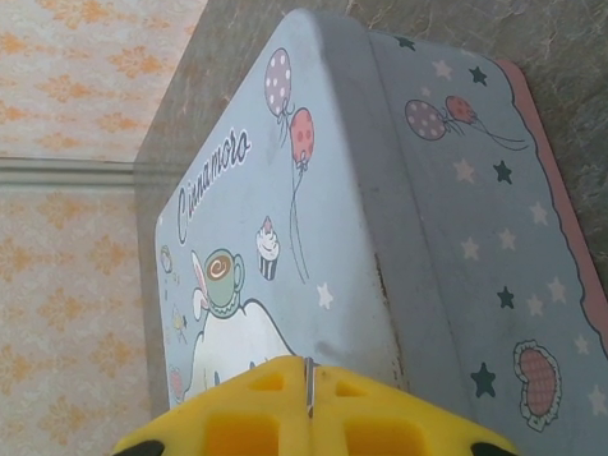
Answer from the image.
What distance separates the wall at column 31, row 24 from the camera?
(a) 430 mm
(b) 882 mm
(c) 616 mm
(a)
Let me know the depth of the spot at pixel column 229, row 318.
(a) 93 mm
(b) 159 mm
(b)
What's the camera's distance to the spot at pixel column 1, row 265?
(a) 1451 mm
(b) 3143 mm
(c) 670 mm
(c)
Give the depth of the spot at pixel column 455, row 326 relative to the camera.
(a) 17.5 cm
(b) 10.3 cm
(b)
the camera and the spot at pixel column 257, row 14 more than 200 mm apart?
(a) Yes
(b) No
(a)
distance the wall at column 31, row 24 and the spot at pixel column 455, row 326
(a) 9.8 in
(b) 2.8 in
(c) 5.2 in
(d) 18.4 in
(d)
